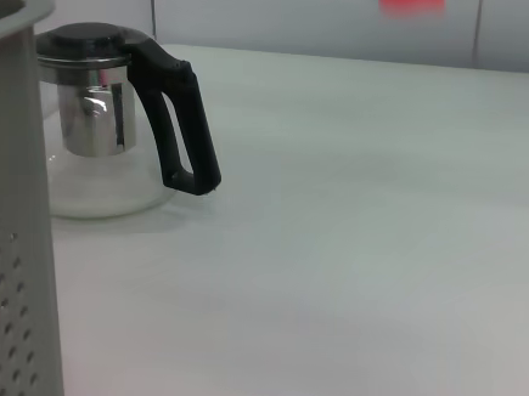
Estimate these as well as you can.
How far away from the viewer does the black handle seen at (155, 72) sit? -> 0.470 metres.
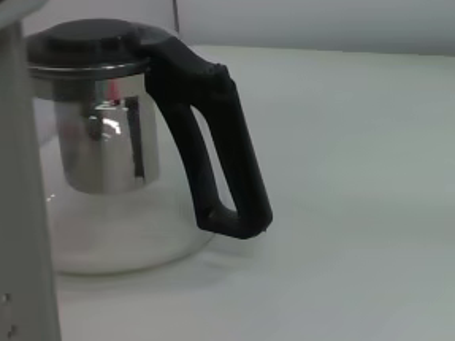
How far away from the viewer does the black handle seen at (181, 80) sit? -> 0.468 metres.
